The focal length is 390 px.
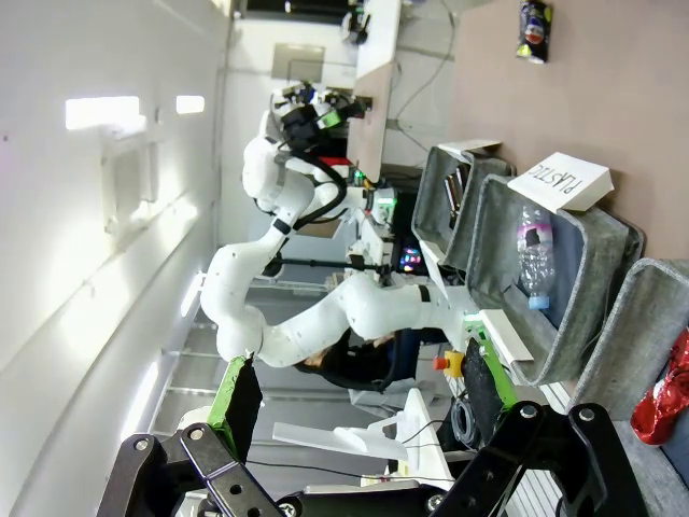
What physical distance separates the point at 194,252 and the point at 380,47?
3744 millimetres

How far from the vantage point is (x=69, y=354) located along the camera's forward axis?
1.921 m

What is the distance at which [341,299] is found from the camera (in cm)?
101.8

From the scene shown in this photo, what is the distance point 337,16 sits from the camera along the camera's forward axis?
500.2 centimetres

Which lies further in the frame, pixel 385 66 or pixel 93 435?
pixel 93 435

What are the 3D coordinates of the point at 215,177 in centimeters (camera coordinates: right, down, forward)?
(-193.4, -135.8, 563.5)

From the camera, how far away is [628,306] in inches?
12.17

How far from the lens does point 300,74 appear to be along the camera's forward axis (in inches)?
214.06

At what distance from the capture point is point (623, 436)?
1.124 ft

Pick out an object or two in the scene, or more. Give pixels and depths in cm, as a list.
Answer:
- basket (633,311): 31.5 cm
- red can (665,393): 27.4 cm

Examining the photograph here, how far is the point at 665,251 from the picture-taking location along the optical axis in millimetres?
335

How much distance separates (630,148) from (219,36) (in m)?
5.994

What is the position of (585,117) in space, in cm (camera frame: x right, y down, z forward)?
(35.2, -21.8, 47.1)

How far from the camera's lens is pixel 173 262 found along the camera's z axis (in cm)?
403.0

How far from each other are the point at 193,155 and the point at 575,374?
4807 mm

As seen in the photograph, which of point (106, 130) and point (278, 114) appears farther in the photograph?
point (106, 130)

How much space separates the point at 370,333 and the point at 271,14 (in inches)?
228.30

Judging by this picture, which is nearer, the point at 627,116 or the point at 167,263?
the point at 627,116
